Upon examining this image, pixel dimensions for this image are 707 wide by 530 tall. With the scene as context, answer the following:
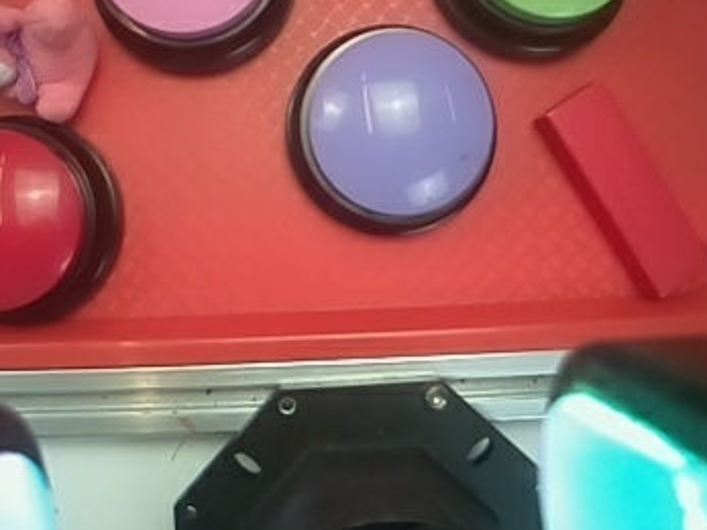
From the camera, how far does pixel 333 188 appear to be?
10.26 inches

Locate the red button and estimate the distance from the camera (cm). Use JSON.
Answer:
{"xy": [1, 219], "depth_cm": 24.3}

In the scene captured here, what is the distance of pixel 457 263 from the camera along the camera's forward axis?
0.288m

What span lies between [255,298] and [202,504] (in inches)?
3.31

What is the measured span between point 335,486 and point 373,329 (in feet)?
0.220

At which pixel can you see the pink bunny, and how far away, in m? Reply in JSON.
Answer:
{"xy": [19, 51], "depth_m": 0.245}

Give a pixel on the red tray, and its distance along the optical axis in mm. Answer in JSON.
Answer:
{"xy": [221, 300], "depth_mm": 281}

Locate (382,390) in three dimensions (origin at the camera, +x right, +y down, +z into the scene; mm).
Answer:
(12, 50, 276)

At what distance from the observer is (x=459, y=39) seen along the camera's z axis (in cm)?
28.3

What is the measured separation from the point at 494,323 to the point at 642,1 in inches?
6.17

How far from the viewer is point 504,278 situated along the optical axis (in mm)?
290

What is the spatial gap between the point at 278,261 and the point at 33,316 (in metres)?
0.102

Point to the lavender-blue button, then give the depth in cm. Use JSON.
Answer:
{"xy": [400, 125], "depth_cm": 25.4}

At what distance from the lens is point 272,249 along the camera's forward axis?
281 millimetres

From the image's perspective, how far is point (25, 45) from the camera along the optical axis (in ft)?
0.795

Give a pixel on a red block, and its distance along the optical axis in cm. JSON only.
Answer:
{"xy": [622, 188], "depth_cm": 28.5}

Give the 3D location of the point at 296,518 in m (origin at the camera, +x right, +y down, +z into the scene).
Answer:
(-0.019, 0.084, 0.226)

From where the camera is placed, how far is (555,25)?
0.261 metres

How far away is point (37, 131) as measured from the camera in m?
0.253
